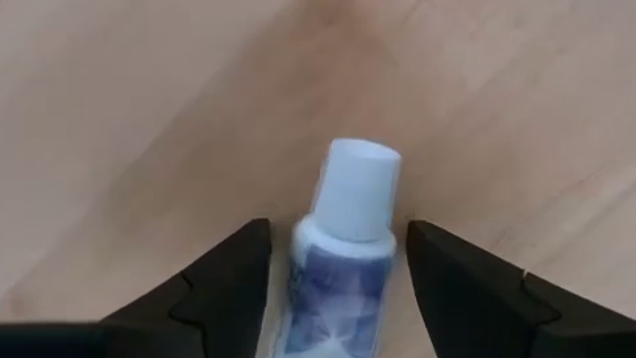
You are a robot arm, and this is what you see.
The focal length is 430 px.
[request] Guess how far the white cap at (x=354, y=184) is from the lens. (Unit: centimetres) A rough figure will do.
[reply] 10
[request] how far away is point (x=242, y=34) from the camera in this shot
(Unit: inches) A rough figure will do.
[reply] 4
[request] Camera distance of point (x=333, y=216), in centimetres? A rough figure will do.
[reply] 10
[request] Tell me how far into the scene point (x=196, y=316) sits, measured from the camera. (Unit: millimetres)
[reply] 61
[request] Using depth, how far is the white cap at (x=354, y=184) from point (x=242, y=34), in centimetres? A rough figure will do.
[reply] 4
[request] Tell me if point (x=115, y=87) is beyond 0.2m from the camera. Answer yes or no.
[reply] no
